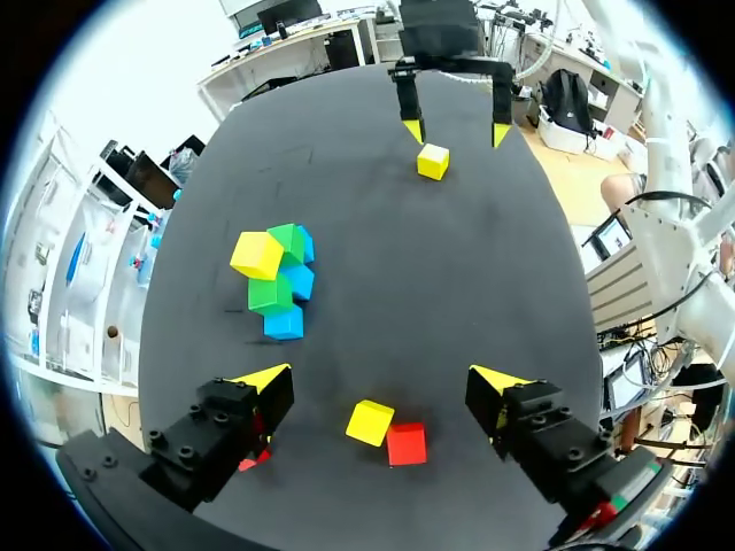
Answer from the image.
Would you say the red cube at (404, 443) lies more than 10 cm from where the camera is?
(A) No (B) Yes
B
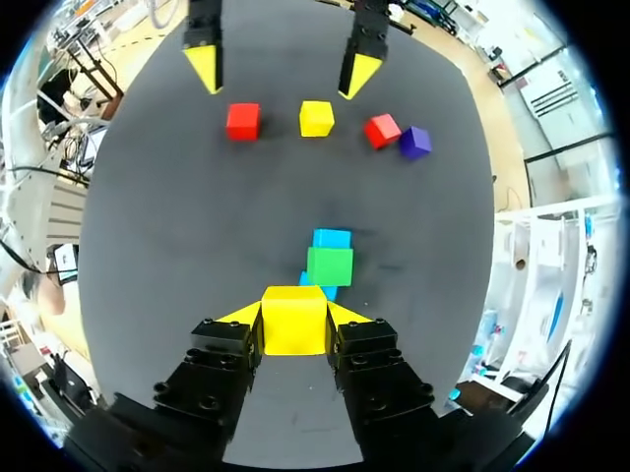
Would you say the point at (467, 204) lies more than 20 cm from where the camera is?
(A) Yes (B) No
A
